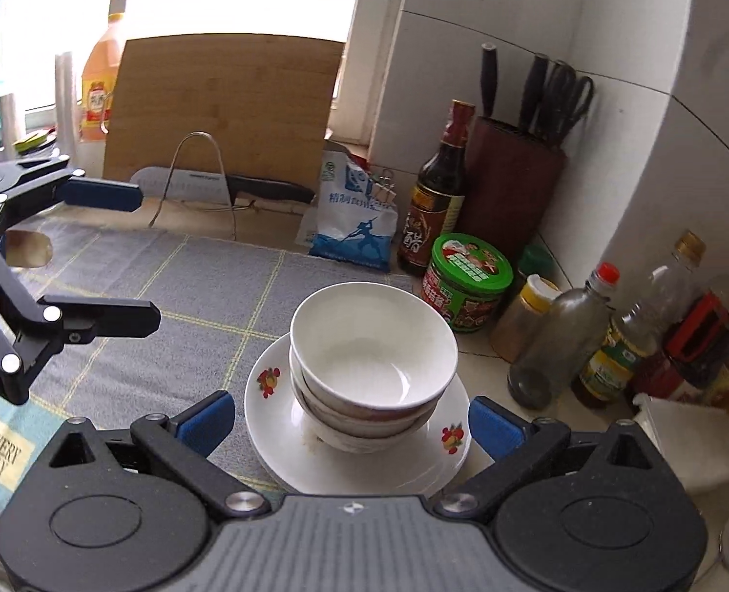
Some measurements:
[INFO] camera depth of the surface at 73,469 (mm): 48
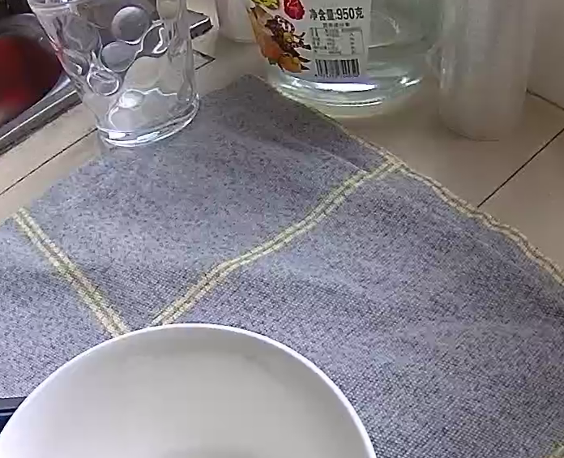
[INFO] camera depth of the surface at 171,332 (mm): 170
